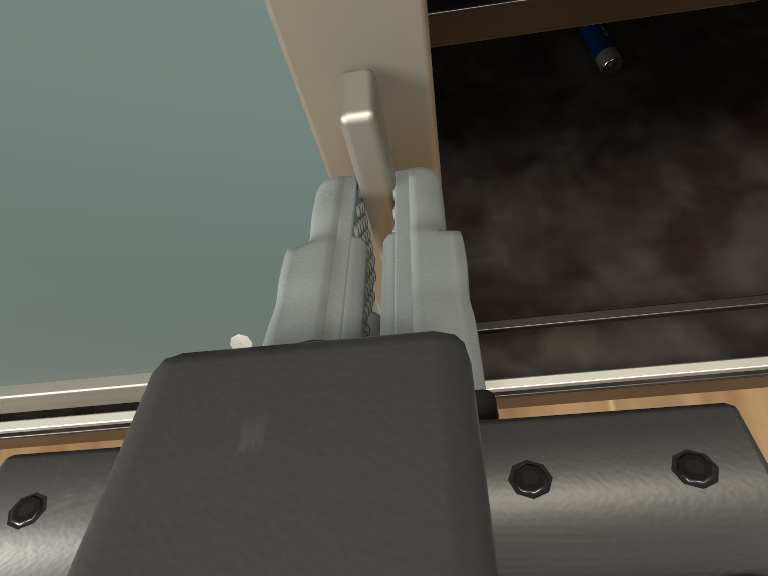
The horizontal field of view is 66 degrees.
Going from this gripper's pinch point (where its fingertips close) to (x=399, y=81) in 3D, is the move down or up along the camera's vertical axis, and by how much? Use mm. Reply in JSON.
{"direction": "up", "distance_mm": 26}

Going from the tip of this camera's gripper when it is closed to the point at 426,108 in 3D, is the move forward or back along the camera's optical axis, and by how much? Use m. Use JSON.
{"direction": "back", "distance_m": 0.020}

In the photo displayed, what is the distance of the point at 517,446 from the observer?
0.232 feet

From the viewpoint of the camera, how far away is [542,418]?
0.07 meters

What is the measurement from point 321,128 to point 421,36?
34 millimetres

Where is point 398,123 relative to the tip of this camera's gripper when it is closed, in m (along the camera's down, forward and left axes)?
(-0.020, -0.016, -0.003)

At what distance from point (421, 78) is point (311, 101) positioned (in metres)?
0.03

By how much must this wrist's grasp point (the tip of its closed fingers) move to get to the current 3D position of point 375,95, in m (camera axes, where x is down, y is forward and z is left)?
(-0.021, -0.036, 0.002)

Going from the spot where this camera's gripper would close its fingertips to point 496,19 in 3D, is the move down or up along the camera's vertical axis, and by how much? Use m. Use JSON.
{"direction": "up", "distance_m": 0.079}

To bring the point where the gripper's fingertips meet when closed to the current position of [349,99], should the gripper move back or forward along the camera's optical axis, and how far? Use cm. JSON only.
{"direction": "back", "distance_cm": 3.7}

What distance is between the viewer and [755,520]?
2.37 inches

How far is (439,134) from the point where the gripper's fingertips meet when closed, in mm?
262

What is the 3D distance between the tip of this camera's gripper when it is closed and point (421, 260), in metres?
0.04

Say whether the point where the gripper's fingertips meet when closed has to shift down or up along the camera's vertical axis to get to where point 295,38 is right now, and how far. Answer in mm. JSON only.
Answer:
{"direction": "up", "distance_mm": 31}

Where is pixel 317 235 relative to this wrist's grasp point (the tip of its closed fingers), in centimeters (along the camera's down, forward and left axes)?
(0.7, -2.7, 1.5)

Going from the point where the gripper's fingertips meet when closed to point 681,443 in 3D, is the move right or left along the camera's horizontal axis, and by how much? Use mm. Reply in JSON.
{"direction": "right", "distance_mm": 34}

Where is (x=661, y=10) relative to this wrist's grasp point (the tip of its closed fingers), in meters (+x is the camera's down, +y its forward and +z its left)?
(-0.083, 0.060, -0.101)

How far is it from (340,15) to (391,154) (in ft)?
0.14

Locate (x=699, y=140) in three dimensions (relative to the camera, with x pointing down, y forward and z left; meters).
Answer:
(-0.092, 0.373, -0.198)

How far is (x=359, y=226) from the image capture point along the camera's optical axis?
0.14 meters
